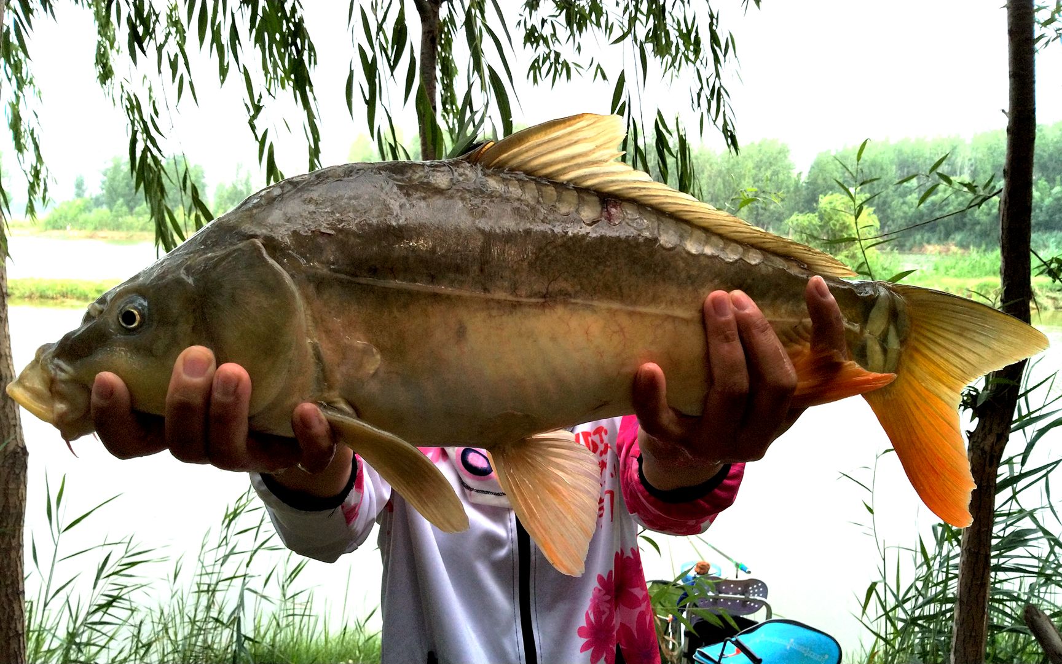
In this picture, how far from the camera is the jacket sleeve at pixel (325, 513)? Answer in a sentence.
I'd say 630 mm.
